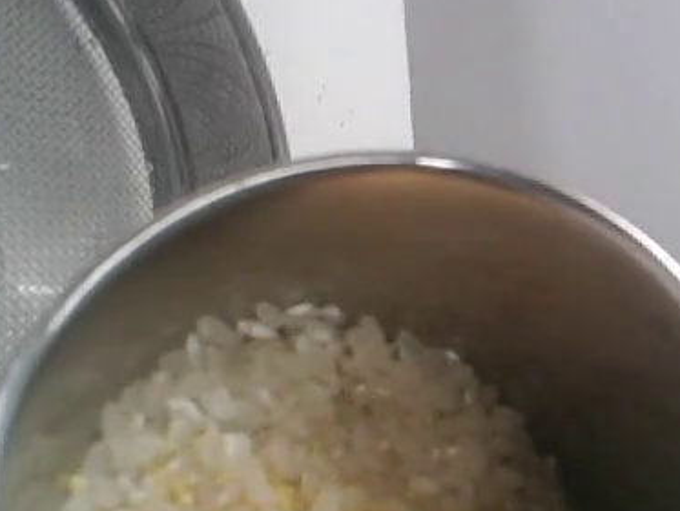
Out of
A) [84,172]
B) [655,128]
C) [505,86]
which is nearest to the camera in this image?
[84,172]

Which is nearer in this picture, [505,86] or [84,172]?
[84,172]

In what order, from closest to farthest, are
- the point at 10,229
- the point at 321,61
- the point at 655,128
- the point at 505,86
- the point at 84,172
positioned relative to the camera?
the point at 10,229, the point at 84,172, the point at 321,61, the point at 655,128, the point at 505,86

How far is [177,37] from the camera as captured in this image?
0.908 ft

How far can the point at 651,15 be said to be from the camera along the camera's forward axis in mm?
837

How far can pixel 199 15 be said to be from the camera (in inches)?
10.64

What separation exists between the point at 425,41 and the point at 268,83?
715 millimetres

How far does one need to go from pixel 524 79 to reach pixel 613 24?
0.103m

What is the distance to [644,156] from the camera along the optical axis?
0.842 meters

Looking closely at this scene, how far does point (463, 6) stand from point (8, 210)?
2.470ft

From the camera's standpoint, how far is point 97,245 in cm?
27.7

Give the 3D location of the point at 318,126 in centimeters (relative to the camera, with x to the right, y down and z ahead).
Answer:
(-1.0, -5.7, 39.4)

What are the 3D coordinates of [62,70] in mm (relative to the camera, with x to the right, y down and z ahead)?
(-81, -55, 272)

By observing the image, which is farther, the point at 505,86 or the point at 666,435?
the point at 505,86

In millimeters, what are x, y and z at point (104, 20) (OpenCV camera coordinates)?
(-72, -72, 280)

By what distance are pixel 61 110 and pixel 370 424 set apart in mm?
199

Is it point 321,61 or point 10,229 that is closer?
point 10,229

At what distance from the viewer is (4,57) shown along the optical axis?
10.13 inches

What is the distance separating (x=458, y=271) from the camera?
4.06 inches

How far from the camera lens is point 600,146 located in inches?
33.98

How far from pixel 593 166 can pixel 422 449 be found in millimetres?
812

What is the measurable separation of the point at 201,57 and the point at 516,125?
0.672 metres

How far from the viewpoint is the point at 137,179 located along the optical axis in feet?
0.951
